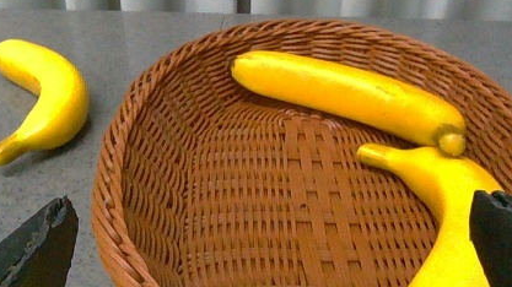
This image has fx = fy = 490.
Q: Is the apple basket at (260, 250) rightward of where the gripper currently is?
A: yep
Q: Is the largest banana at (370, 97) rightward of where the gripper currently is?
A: yep
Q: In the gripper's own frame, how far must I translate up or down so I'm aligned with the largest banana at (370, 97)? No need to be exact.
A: Go 0.11 m down.
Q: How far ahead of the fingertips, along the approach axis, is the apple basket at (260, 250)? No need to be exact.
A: Estimated 0.12 m.
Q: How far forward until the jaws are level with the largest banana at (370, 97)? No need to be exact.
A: Approximately 0.24 m.
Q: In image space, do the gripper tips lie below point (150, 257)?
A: Nope.
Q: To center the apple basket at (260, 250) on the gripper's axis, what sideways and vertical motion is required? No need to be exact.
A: Go 0.02 m right and 0.15 m down.
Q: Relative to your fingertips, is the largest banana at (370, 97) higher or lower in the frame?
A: In the frame, the largest banana at (370, 97) appears higher than the fingertips.
